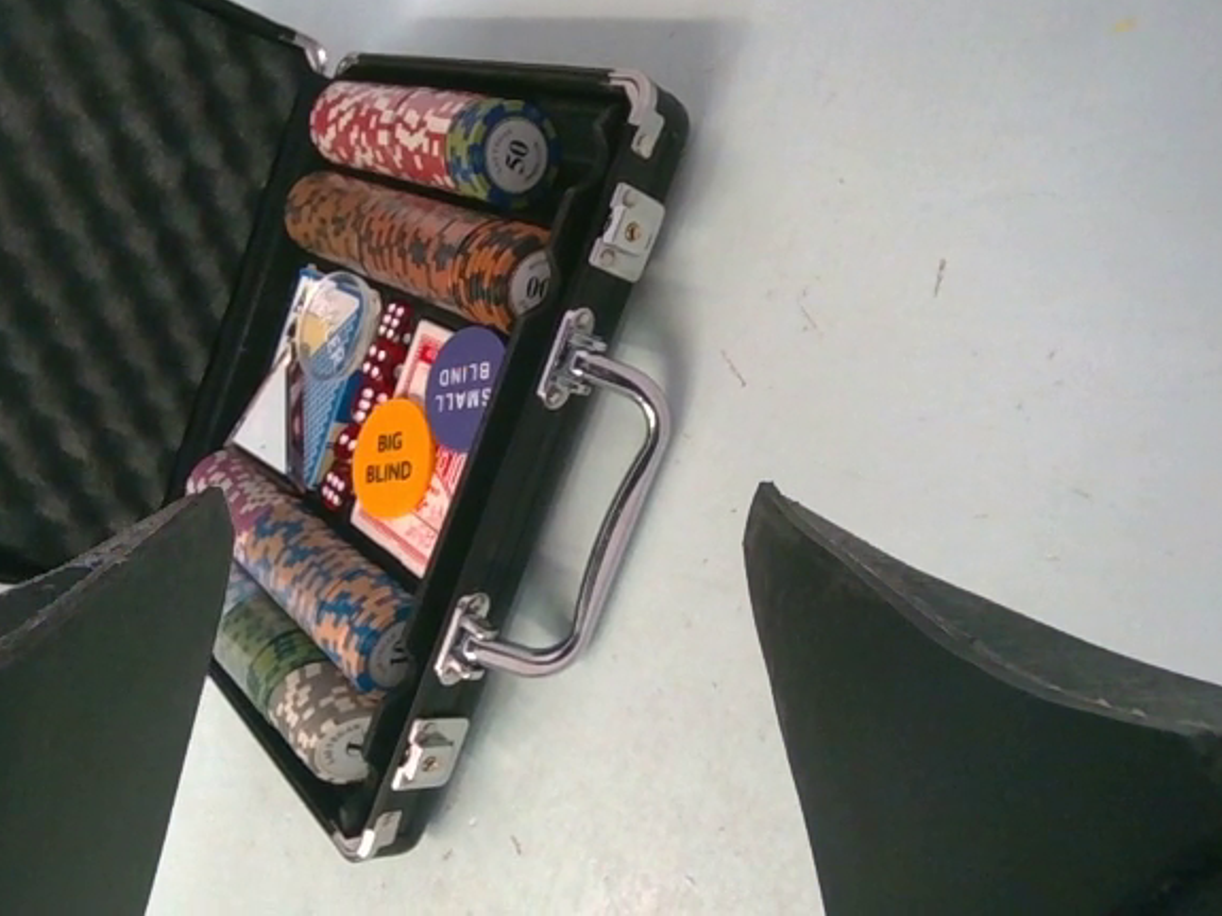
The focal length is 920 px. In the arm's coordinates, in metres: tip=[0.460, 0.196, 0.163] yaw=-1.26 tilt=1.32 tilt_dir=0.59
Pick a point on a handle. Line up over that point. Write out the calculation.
Handle: pixel (576, 372)
Going straight down, the gripper lands at: (883, 584)
Offset right in the picture ≈ -0.080 m
Offset up in the picture ≈ 0.073 m
Picture right, in the arm's axes = (cos(yaw), sin(yaw)) = (cos(-1.26), sin(-1.26)) = (0.306, -0.952)
Picture up, in the arm's axes = (-sin(yaw), cos(yaw)) = (0.952, 0.306)
Move = offset right × picture right + offset up × picture up = -0.080 × (0.306, -0.952) + 0.073 × (0.952, 0.306) = (0.045, 0.098) m
Target = tip + move = (0.460, 0.196) + (0.045, 0.098) = (0.505, 0.294) m
Length of the move = √(0.045² + 0.098²) = 0.108 m
Lined up before the move (within 0.02 m)? 0.108 ≥ 0.02, so no
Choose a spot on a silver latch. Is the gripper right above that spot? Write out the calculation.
Silver latch: pixel (438, 734)
Going straight down, the gripper lands at: (883, 584)
Offset right in the picture ≈ -0.158 m
Offset up in the picture ≈ -0.043 m
Picture right, in the arm's axes = (cos(yaw), sin(yaw)) = (cos(-1.26), sin(-1.26)) = (0.306, -0.952)
Picture up, in the arm's axes = (-sin(yaw), cos(yaw)) = (0.952, 0.306)
Move = offset right × picture right + offset up × picture up = -0.158 × (0.306, -0.952) + (-0.043) × (0.952, 0.306) = (-0.089, 0.137) m
Target = tip + move = (0.460, 0.196) + (-0.089, 0.137) = (0.371, 0.333) m
Length of the move = √((-0.089)² + 0.137²) = 0.163 m
Lined up (within 0.02 m)? 0.163 ≥ 0.02, so no
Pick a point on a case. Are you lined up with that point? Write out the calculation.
Case: pixel (7, 262)
Going straight down, the gripper lands at: (883, 584)
Offset right in the picture ≈ -0.320 m
Offset up in the picture ≈ 0.158 m
Picture right, in the arm's axes = (cos(yaw), sin(yaw)) = (cos(-1.26), sin(-1.26)) = (0.306, -0.952)
Picture up, in the arm's axes = (-sin(yaw), cos(yaw)) = (0.952, 0.306)
Move = offset right × picture right + offset up × picture up = -0.320 × (0.306, -0.952) + 0.158 × (0.952, 0.306) = (0.052, 0.353) m
Target = tip + move = (0.460, 0.196) + (0.052, 0.353) = (0.512, 0.549) m
Length of the move = √(0.052² + 0.353²) = 0.357 m
Lined up (within 0.02 m)? 0.357 ≥ 0.02, so no
